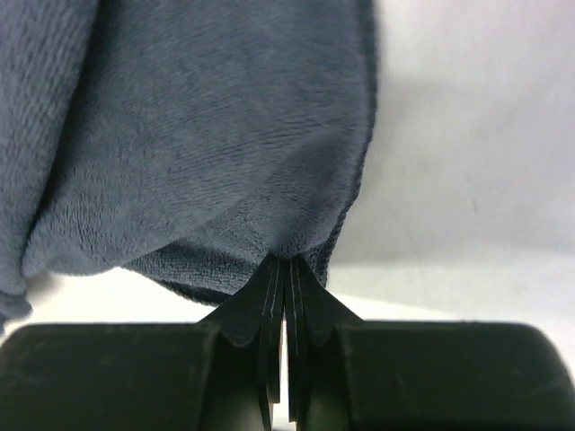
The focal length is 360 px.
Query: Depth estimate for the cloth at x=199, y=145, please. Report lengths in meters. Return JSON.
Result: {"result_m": 0.110}
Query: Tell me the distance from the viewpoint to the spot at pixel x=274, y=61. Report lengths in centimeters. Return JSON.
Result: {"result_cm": 9.4}
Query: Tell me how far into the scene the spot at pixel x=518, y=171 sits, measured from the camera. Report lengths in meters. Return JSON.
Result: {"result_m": 0.102}
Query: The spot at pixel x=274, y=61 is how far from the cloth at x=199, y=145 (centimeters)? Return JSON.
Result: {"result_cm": 3.5}
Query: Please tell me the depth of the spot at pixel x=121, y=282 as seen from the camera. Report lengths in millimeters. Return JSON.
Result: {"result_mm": 193}
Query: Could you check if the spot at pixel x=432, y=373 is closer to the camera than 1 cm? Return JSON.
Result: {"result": false}
